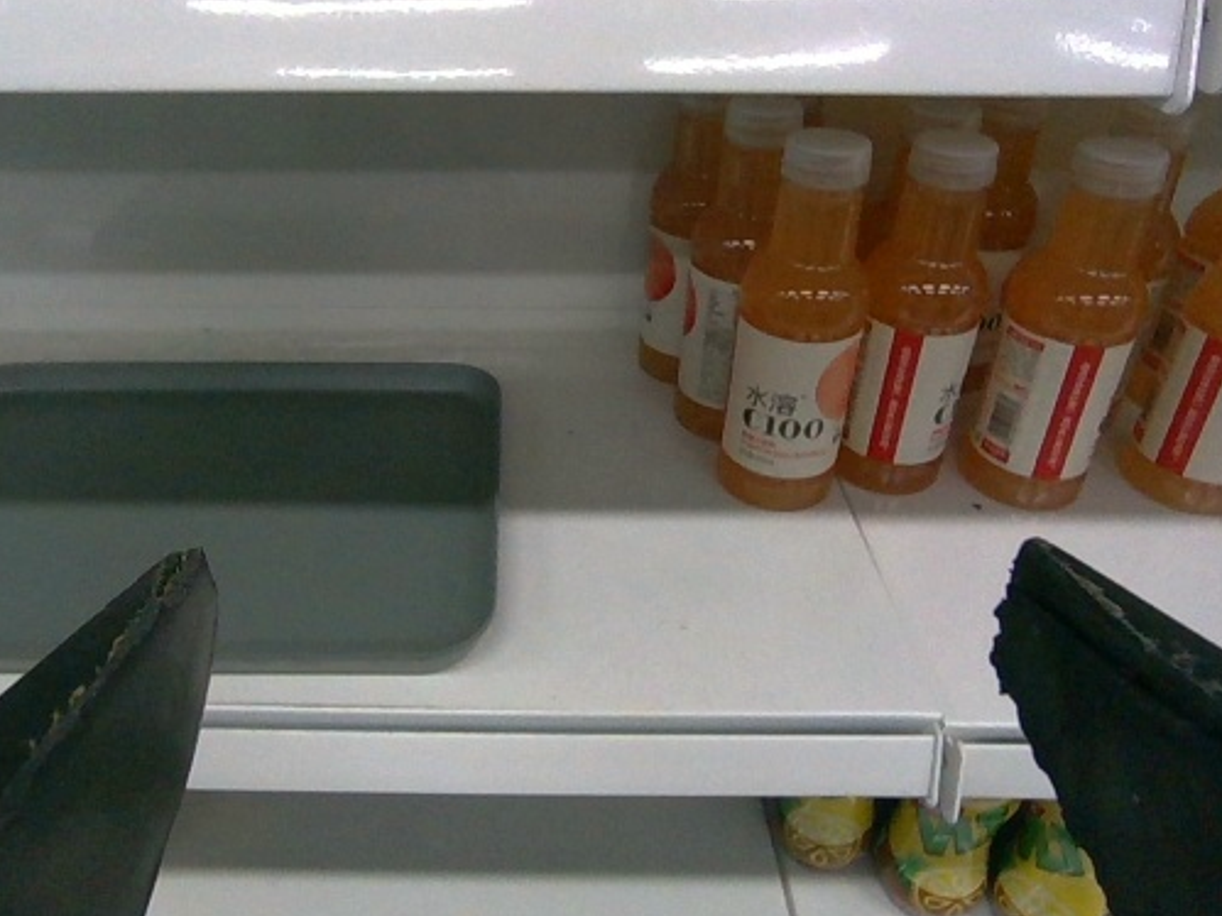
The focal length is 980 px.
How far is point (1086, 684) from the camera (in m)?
0.084
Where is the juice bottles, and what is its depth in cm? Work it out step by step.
Location: (877, 353)
Edge pixels: (899, 493), (948, 127)
Size in pixels = sqrt((948 - 899)^2 + (493 - 127)^2) = 369 px
Physical size ≈ 19.6 cm
Depth = focal length * physical size / size in pixels = 980 * 19.6 / 369 = 52.1 cm
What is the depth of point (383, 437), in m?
0.579
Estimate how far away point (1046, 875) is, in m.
0.573
